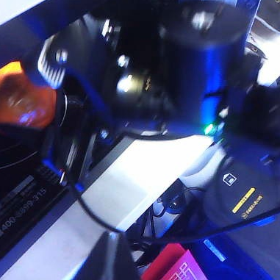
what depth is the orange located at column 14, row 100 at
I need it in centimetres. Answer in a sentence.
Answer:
The camera is 27.6 cm from the orange located at column 14, row 100.
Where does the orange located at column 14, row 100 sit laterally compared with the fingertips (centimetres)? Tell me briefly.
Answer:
10.1 cm to the left.
